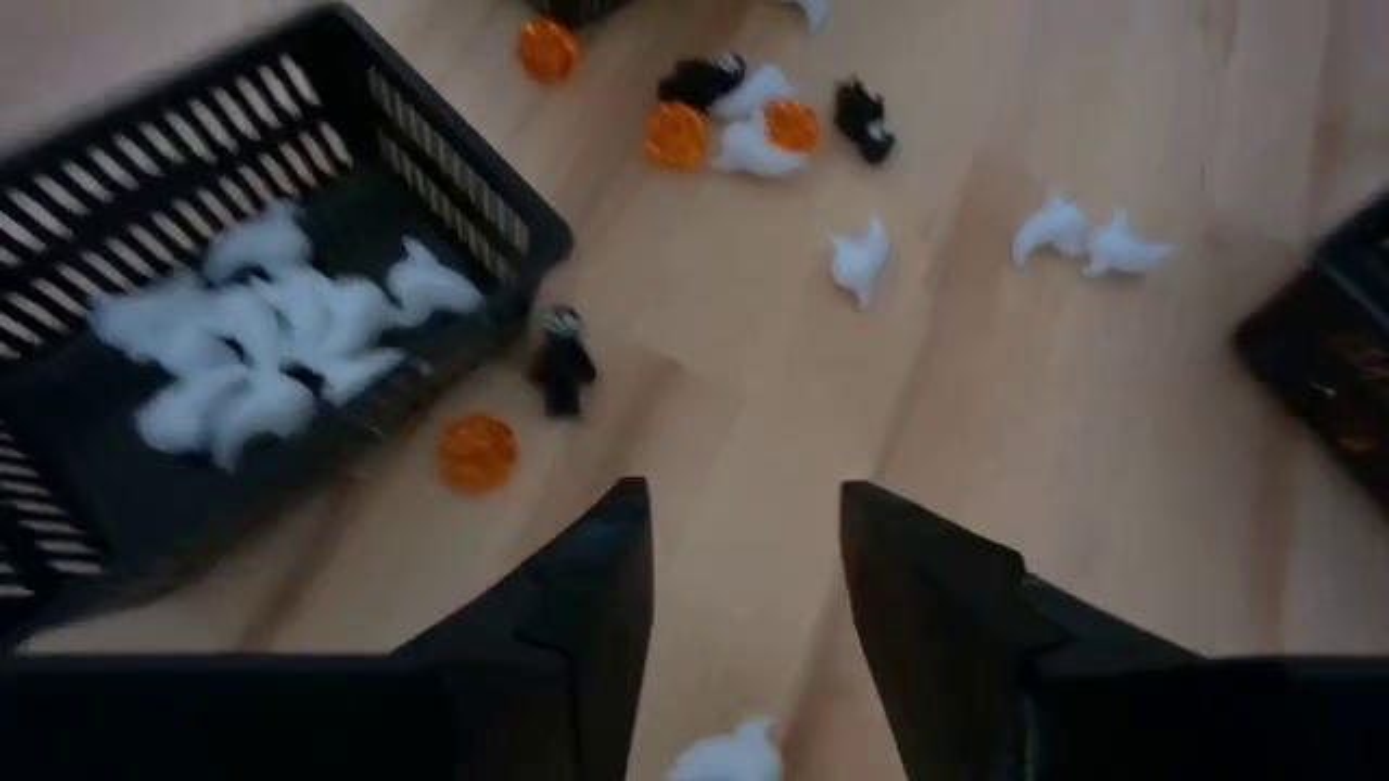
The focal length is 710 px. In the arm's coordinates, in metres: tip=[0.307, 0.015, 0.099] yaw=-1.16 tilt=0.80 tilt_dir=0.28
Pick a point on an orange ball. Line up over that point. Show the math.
Orange ball: pixel (476, 452)
Going straight down, the gripper lands at: (691, 614)
Gap right in the image ≈ -0.065 m
Gap up in the image ≈ 0.044 m
Image right, in the arm's axes = (cos(yaw), sin(yaw)) = (cos(-1.16), sin(-1.16)) = (0.399, -0.917)
Image up, in the arm's axes = (-sin(yaw), cos(yaw)) = (0.917, 0.399)
Move = gap right × image right + gap up × image up = -0.065 × (0.399, -0.917) + 0.044 × (0.917, 0.399) = (0.014, 0.077) m
New position = tip + move = (0.307, 0.015) + (0.014, 0.077) = (0.321, 0.092) m
Length of the move = √(0.014² + 0.077²) = 0.078 m
Lined up before the move (within 0.02 m)? 0.078 ≥ 0.02, so no
